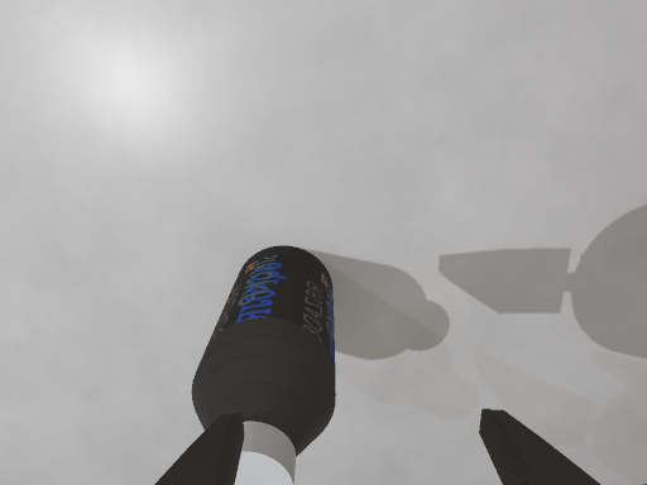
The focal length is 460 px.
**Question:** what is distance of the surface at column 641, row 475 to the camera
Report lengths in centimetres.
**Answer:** 32.9 cm.

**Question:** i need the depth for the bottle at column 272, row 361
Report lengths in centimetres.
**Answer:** 17.2 cm.

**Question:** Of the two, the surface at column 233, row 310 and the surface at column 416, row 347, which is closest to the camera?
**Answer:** The surface at column 233, row 310.

